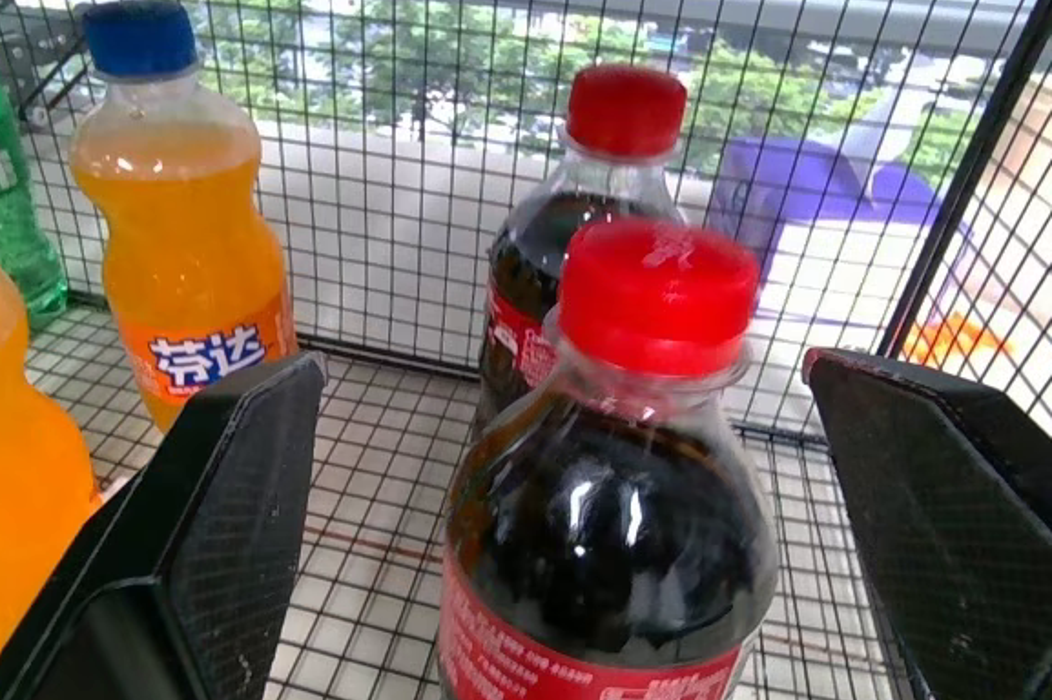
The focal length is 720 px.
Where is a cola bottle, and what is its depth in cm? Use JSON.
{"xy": [611, 545], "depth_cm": 11.0}
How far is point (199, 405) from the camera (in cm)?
7.5
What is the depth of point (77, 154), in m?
0.206
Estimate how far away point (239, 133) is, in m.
0.223
